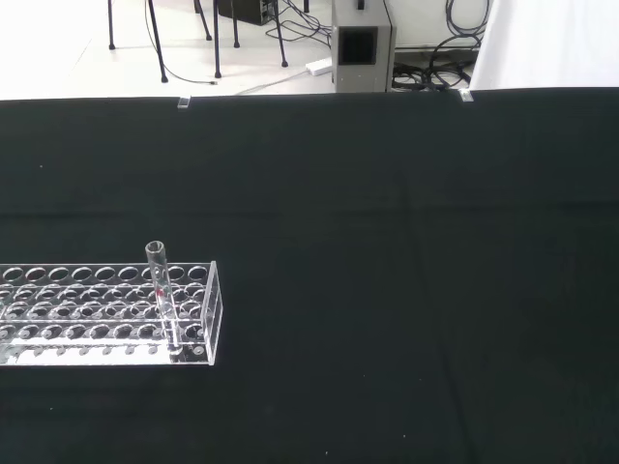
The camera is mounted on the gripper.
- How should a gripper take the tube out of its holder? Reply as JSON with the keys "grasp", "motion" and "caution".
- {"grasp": "hold the tube gently by its upper part, above the holder", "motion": "lift it along its own axis until it clears the holes", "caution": "use light force, as the tube may be fragile"}
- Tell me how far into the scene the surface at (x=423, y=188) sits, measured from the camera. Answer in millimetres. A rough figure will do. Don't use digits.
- eight hundred fifty-six millimetres
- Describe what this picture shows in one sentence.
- A clear rack holding a single glass tube sits at the left of a table covered with black cloth, with cables, thin dark legs and a grey box on the pale floor behind it.
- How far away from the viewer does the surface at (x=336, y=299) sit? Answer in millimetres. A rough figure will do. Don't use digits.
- six hundred eighty-nine millimetres
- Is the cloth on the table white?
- No, the cloth on the table is black.
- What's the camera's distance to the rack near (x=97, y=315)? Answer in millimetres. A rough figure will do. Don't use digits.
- six hundred fifty-five millimetres
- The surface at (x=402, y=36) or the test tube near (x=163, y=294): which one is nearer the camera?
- the test tube near (x=163, y=294)
